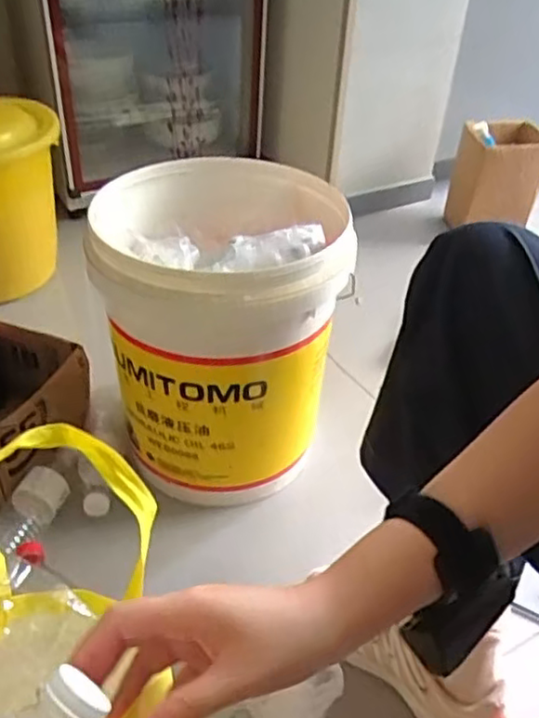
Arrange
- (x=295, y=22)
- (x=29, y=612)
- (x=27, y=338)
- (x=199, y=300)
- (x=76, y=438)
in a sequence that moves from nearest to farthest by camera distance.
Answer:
1. (x=29, y=612)
2. (x=76, y=438)
3. (x=199, y=300)
4. (x=27, y=338)
5. (x=295, y=22)

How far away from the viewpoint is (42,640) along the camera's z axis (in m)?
0.44

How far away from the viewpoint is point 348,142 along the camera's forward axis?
136.1 centimetres

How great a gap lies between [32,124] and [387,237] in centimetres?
77.1

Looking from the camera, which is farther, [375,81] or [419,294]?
[375,81]

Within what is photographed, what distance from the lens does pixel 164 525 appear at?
0.86 metres

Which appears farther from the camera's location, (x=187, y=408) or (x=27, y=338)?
(x=27, y=338)

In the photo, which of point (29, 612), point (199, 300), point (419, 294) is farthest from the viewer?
point (199, 300)

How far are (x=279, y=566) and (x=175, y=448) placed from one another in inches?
10.74

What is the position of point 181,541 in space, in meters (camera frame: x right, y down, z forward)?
(-0.117, 0.242, 0.855)

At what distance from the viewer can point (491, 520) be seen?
364mm

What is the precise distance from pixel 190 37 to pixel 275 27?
254 millimetres

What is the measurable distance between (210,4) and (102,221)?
758 mm

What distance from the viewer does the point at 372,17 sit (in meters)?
1.22

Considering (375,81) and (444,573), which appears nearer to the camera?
(444,573)

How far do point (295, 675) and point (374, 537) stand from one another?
8.4cm

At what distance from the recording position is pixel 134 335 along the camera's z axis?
0.72 metres

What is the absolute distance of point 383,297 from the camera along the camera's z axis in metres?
1.09

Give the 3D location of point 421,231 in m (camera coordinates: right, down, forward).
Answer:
(0.337, -0.283, 1.490)

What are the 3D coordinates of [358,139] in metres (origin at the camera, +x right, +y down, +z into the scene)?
(0.180, -0.449, 1.370)

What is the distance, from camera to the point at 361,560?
35.0 centimetres

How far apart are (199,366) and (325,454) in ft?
1.12

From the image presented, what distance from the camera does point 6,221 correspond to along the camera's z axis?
44.09 inches
